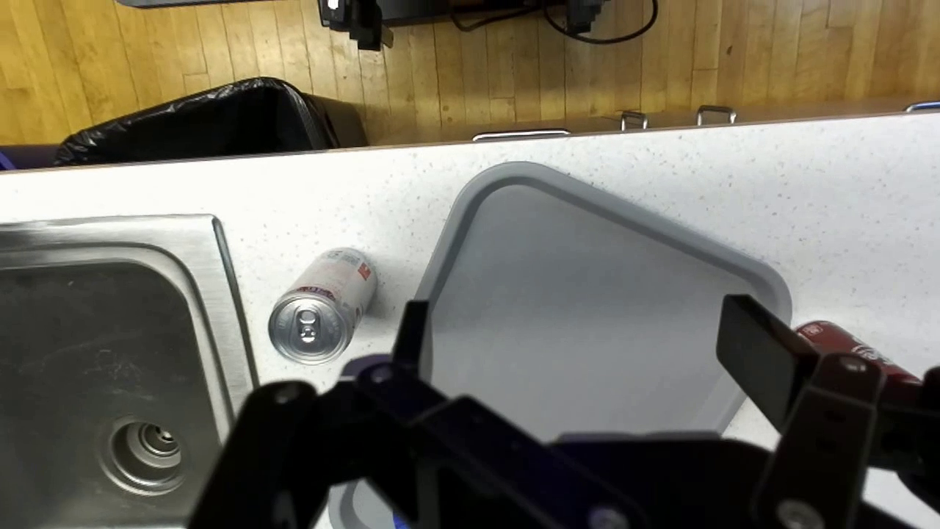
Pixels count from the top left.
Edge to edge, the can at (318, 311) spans 5.3 centimetres.
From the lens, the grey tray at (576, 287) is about 46.1 centimetres away.
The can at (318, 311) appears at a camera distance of 35.9 centimetres.
